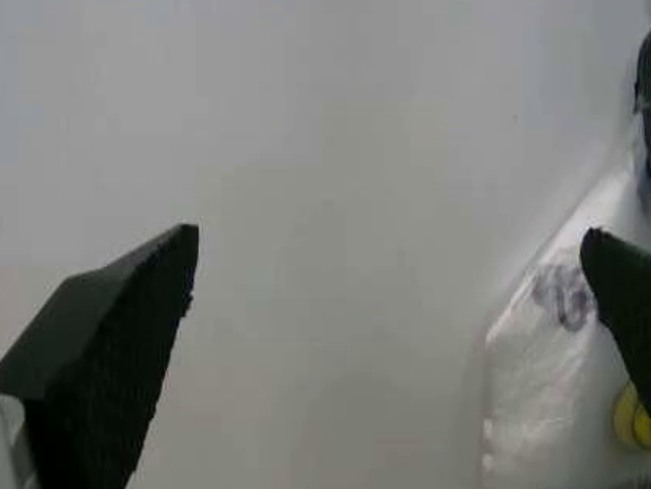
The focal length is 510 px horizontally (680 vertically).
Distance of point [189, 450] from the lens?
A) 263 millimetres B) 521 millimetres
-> B
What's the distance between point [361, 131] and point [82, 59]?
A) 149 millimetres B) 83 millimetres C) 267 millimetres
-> C
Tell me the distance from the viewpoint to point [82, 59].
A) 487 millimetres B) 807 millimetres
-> A
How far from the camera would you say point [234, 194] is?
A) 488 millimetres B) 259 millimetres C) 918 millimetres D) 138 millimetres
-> A
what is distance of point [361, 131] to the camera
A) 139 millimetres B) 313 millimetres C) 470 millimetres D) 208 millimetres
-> C
